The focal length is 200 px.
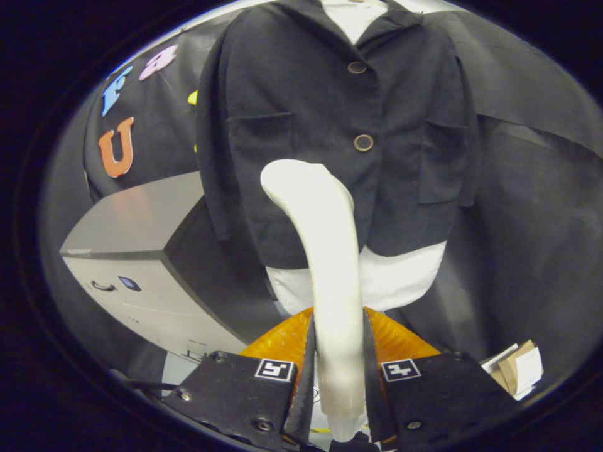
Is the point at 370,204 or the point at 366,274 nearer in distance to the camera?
the point at 370,204

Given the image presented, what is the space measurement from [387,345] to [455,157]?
295mm

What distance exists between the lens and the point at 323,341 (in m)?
0.102

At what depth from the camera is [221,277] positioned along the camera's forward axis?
0.324 m

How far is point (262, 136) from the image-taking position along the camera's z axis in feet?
0.656

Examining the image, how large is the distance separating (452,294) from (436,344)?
1.467ft

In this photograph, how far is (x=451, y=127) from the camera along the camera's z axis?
7.37 inches

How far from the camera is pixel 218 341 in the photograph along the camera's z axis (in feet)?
1.155

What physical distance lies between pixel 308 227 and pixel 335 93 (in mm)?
186

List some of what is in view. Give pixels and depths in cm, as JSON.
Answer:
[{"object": "dark buttoned jacket", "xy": [338, 125], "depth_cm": 20.1}]

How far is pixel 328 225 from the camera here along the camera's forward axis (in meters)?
0.123

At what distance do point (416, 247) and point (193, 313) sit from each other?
393mm

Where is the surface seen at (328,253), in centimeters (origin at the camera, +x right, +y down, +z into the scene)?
(1.6, 1.9, 11.8)

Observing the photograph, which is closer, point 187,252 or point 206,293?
point 187,252

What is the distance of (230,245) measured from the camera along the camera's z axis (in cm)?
37.1

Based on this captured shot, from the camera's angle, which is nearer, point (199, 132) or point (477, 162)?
point (199, 132)

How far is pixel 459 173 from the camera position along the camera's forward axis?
230 mm

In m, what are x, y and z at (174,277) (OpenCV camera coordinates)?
(-0.165, 0.070, 0.210)
